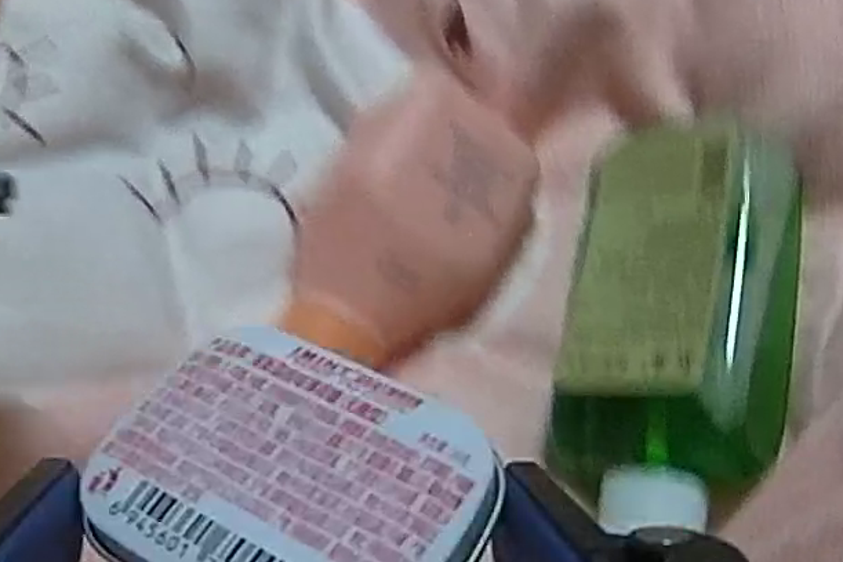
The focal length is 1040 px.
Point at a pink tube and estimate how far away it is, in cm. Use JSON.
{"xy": [420, 228], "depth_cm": 22.4}
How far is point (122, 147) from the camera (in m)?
0.27
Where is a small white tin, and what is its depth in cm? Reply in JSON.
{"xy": [295, 504], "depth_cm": 12.8}
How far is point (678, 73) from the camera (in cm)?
23.6
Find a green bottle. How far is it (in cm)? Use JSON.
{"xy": [689, 332], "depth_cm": 18.9}
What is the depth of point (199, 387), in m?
0.14
